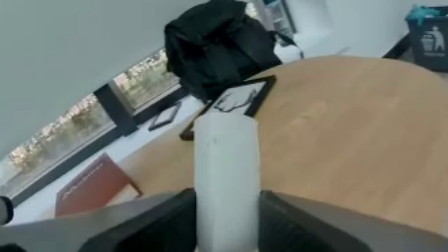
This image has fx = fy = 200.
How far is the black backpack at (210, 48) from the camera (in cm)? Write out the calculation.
Actual span ~ 36.3 cm
Endpoints: (171, 70), (259, 23)
Span in pixels = sqrt((259 - 171)**2 + (70 - 23)**2) = 100 px
Distance = focal length * actual span / span in pixels = 200 * 36.3 / 100 = 72.6 cm
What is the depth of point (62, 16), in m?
0.602
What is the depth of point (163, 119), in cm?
76.1
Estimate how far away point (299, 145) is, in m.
0.252
